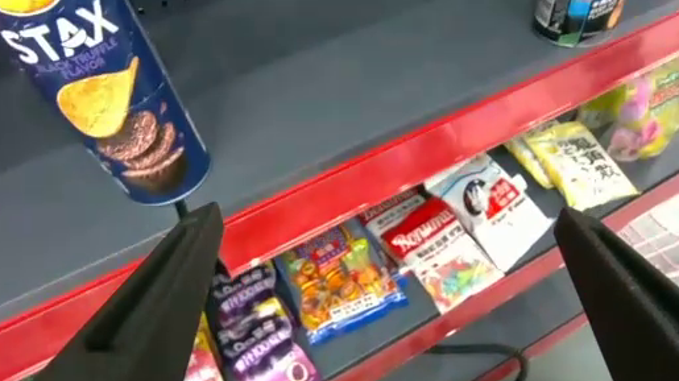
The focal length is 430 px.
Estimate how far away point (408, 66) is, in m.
0.364
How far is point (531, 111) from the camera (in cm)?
35.2
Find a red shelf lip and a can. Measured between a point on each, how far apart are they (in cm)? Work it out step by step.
Red shelf lip: pixel (369, 371), depth ≈ 65.4 cm
Can: pixel (74, 34), depth ≈ 20.3 cm
Gap in the image plane ≈ 33.0 cm
Depth gap = 65.4 - 20.3 = 45.1 cm
Total distance = √(gap in the image plane² + depth gap²) = √(33.0² + 45.1²) = 55.9 cm
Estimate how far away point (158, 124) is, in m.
0.257
